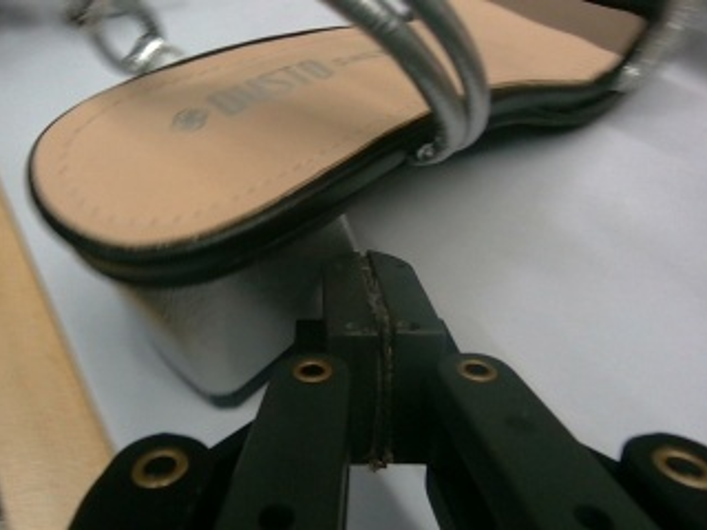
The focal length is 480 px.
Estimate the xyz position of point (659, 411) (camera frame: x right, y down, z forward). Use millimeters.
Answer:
(67, 32, 110)

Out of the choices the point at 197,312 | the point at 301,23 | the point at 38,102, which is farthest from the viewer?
the point at 301,23

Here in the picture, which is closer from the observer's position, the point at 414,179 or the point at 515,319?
the point at 515,319

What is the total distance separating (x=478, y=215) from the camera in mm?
142

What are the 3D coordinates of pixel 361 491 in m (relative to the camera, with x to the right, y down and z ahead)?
(0.001, 0.045, 0.095)

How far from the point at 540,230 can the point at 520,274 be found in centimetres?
1.7

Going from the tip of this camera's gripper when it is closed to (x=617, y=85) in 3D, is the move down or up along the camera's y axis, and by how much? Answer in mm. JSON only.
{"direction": "up", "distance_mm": 65}

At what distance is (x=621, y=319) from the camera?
123 mm

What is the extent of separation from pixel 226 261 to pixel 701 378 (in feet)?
0.36

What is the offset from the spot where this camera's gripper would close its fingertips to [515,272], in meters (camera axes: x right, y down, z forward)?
(0.042, -0.006, 0.018)

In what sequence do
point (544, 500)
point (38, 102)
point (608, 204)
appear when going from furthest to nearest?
point (38, 102)
point (608, 204)
point (544, 500)

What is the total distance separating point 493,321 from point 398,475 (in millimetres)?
48

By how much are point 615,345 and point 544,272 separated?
24 mm

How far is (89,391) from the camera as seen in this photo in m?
0.11

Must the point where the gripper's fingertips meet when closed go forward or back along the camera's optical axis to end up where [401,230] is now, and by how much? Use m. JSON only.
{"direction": "forward", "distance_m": 0.027}

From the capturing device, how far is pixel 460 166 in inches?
6.03

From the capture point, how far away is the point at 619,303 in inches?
4.92

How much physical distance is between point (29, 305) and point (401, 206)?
0.11m

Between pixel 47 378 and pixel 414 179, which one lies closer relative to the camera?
pixel 47 378

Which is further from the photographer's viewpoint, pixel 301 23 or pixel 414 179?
pixel 301 23

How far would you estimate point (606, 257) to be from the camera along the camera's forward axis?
0.436ft

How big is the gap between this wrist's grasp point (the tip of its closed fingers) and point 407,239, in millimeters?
33

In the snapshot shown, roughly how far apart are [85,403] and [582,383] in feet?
0.39

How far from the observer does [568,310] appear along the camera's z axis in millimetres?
124

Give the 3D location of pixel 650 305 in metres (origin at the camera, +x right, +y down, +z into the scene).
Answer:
(0.074, 0.010, 0.125)

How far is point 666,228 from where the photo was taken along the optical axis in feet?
0.45

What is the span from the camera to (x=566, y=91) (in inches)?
5.46
